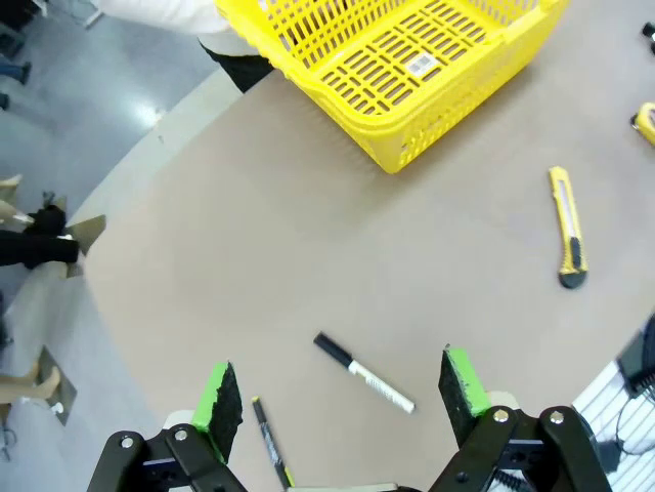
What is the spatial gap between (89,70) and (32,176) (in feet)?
2.700

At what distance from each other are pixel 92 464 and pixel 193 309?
185.4 cm

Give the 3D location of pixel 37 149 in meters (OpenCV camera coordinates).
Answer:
(-2.013, -0.703, 1.947)

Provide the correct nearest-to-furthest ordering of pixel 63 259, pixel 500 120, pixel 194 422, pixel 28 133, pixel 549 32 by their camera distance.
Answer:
pixel 194 422 < pixel 549 32 < pixel 500 120 < pixel 63 259 < pixel 28 133

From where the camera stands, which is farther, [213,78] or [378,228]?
[213,78]

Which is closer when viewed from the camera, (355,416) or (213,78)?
(355,416)

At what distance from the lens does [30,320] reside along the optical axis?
68.56 inches

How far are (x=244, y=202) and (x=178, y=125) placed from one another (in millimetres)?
1413

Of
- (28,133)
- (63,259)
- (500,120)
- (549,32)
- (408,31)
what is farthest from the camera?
(28,133)

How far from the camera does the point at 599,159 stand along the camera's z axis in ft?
1.223

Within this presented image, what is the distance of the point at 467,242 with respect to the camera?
1.305 feet

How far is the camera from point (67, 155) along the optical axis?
183.3cm

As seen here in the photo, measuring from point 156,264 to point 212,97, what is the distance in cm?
137.8

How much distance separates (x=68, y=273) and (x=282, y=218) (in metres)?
1.814

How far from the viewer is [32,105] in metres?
2.087

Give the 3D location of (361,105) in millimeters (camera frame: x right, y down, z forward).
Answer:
(46, -187, 452)

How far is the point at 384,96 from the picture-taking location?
17.33 inches

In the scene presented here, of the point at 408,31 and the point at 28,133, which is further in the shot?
the point at 28,133

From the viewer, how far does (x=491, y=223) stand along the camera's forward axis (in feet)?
1.294

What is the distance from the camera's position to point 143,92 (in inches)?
68.58

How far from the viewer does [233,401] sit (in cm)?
12.9

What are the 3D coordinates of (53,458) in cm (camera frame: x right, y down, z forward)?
(-167.6, 128.1, 155.6)

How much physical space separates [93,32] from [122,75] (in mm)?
802
